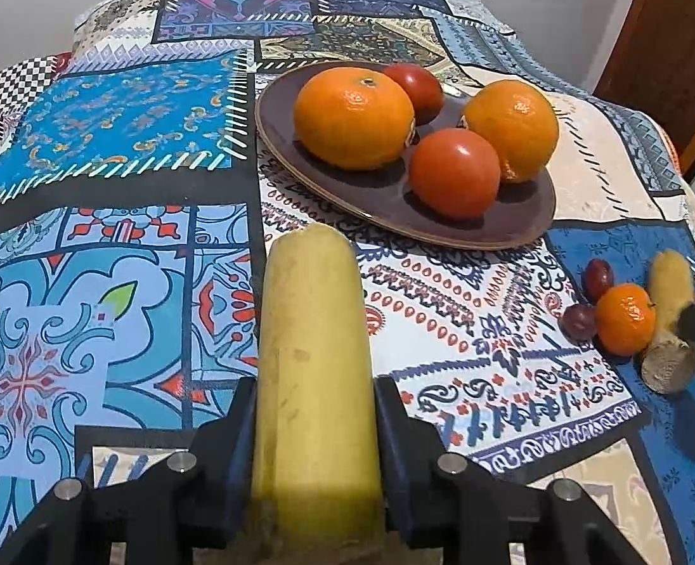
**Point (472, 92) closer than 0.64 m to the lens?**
Yes.

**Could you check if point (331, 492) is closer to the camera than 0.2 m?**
Yes.

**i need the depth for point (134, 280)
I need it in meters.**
Roughly 0.143 m.

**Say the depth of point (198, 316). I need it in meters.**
Roughly 0.139 m.

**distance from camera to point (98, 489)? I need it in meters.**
Roughly 0.063 m.

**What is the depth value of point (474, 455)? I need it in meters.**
Roughly 0.115 m.

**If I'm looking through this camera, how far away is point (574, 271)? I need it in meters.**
Roughly 0.204 m.

